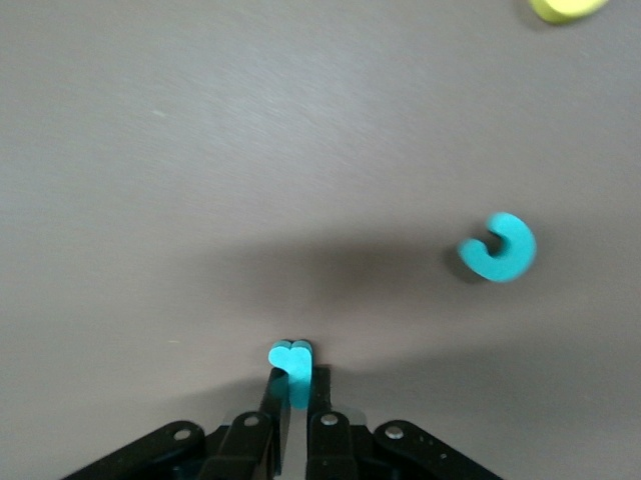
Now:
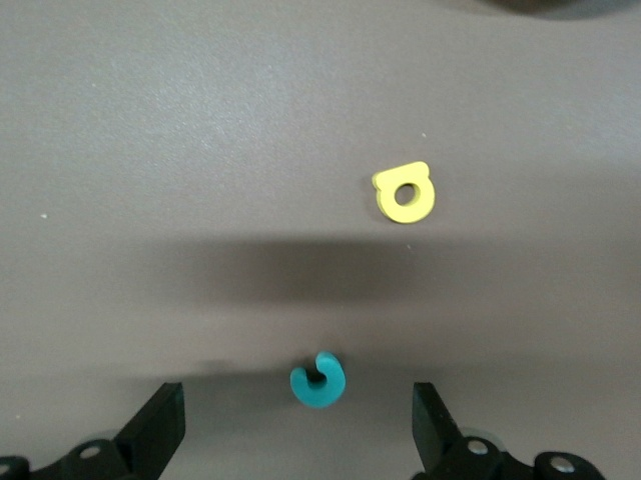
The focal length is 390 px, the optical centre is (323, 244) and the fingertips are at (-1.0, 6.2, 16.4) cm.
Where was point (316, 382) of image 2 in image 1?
[494, 251]
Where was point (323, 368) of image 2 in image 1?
[500, 228]
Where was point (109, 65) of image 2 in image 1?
out of view
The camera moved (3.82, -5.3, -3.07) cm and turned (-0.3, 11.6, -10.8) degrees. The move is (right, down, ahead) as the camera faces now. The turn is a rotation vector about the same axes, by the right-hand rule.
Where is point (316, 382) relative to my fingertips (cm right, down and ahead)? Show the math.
In image 1: (494, 251)
Lens distortion: small
With the camera's turn undone = (494, 251) rotated by (0.3, -11.6, 10.8) degrees = (403, 271)
Shift in y = 271 - 382 = -111 px
Pixels from centre = 271 - 244 = 27 px
Depth = (focal length * move down - pixels from centre * move ahead) / shift = (390 * (-5.3) - 27 * (-3.07)) / (-111) = (-2067 - (-82.89)) / (-111) = -1984.11 / (-111) = 17.9 cm
Right of the camera = (x - centre x) * depth / focal length = (316 - 323) * 17.9 / 390 = -0.3 cm
Down from the camera = (y - centre y) * depth / focal length = (382 - 244) * 17.9 / 390 = 6.3 cm
Offset = (right, down, depth) - fingertips = (-0.3, 6.3, 17.9) - (-1.0, 6.2, 16.4) = (0.7, 0.1, 1.5) cm
Would closing now pinch that exact spot? maybe
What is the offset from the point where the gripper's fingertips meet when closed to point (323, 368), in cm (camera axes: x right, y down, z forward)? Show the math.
In image 1: (500, 228)
Lens distortion: small
With the camera's turn undone = (500, 228) rotated by (0.3, -11.6, 10.8) degrees = (412, 251)
Shift in y = 251 - 368 = -117 px
Pixels from centre = 251 - 244 = 7 px
Depth = (focal length * move down - pixels from centre * move ahead) / shift = (390 * (-5.3) - 7 * (-3.07)) / (-117) = (-2067 - (-21.49)) / (-117) = -2045.51 / (-117) = 17.5 cm
Right of the camera = (x - centre x) * depth / focal length = (323 - 323) * 17.5 / 390 = 0.0 cm
Down from the camera = (y - centre y) * depth / focal length = (368 - 244) * 17.5 / 390 = 5.6 cm
Offset = (right, down, depth) - fingertips = (0.0, 5.6, 17.5) - (-1.0, 6.2, 16.4) = (1.0, -0.6, 1.1) cm
Would closing now pinch that exact spot? maybe
